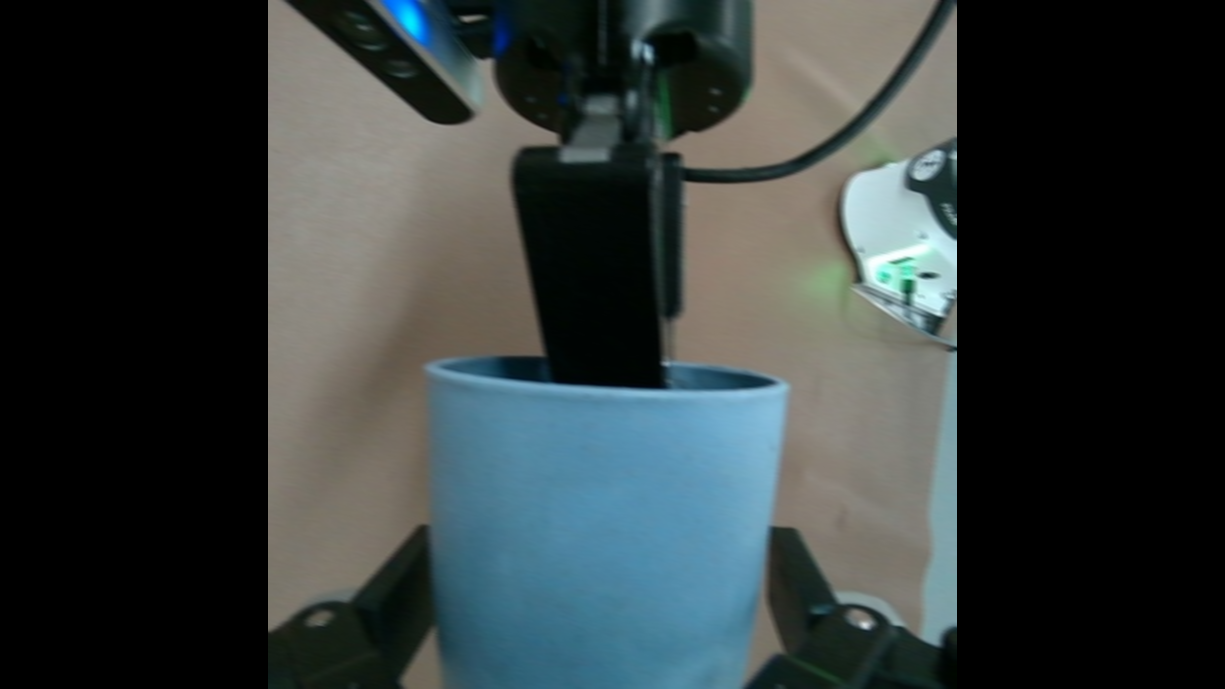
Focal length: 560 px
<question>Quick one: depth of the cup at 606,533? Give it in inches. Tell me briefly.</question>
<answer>That's 4.1 inches.</answer>
